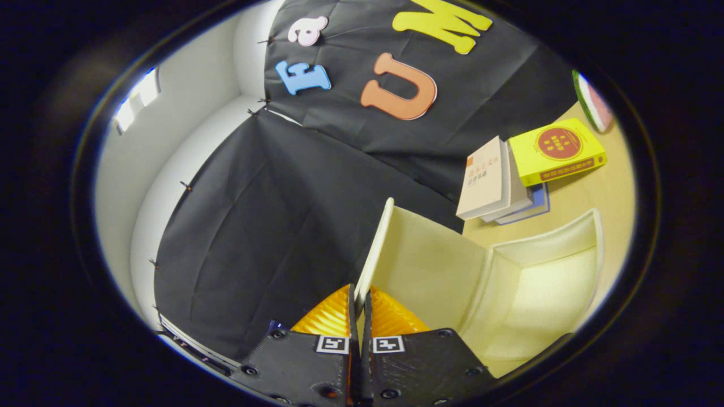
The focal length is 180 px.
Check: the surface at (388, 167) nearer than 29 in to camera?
No.
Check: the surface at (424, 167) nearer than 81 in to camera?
Yes.
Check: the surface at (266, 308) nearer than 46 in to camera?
Yes.
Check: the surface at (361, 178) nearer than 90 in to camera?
Yes.
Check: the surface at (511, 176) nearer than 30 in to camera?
Yes.
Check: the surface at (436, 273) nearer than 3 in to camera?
No.
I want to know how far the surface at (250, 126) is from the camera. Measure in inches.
The estimated depth of the surface at (250, 126) from the camera is 37.7 in.
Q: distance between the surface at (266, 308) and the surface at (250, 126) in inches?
The distance separating the surface at (266, 308) and the surface at (250, 126) is roughly 51.3 in.
